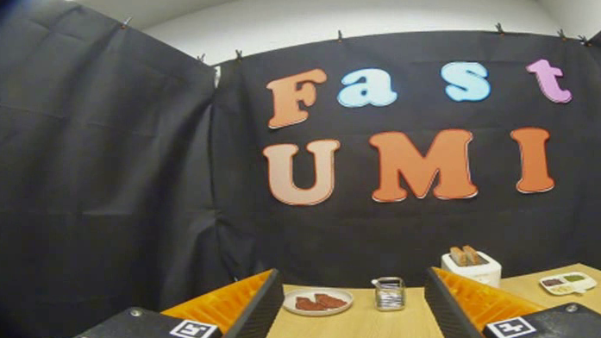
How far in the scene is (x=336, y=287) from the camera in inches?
40.22

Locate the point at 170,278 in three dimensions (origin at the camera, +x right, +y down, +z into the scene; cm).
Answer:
(-57.1, 51.8, 102.4)

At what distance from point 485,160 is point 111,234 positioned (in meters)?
1.404

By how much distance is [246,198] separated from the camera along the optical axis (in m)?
1.236

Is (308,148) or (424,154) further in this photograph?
(308,148)

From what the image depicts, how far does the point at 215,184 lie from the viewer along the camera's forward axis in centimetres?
126.0

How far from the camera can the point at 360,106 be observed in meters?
1.071

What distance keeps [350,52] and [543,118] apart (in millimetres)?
873

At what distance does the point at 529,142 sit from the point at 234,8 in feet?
6.892

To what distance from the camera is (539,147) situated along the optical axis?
0.764m

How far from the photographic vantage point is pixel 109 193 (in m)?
0.877

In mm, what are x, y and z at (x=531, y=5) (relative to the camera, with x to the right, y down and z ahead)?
(1412, -1262, 1038)

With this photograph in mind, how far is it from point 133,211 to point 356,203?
0.869m

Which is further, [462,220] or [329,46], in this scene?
[329,46]

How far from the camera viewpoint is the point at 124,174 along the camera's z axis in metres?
0.944

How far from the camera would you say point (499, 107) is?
848 millimetres

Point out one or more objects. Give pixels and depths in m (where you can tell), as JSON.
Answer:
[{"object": "small tray", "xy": [567, 281], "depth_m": 0.509}, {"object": "clear glass cup", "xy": [388, 293]}, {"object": "white toaster", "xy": [479, 272], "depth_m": 0.538}, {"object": "white plate", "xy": [318, 302], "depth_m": 0.799}]

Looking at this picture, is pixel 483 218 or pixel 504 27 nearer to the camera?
pixel 483 218
